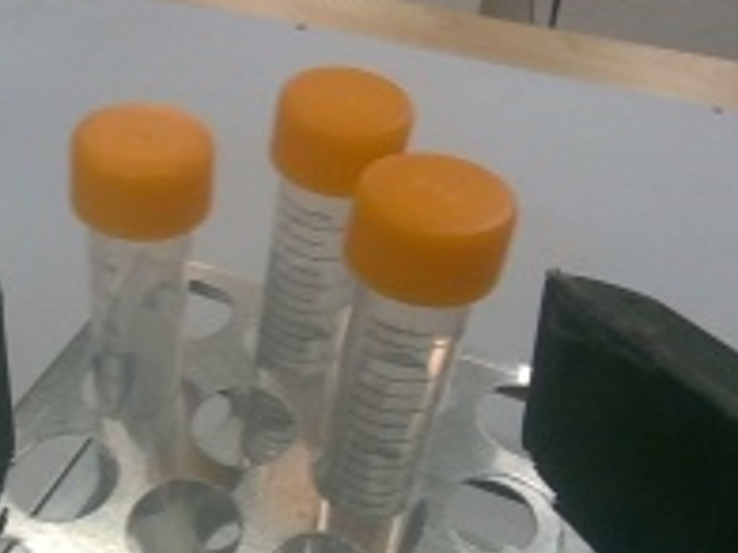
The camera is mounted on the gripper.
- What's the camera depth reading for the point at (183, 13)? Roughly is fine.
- around 44 centimetres
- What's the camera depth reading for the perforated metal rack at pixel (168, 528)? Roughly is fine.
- around 13 centimetres
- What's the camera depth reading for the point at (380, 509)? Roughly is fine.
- around 13 centimetres
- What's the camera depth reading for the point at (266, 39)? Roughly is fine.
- around 43 centimetres
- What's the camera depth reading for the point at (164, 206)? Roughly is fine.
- around 11 centimetres
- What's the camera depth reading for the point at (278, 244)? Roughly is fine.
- around 14 centimetres
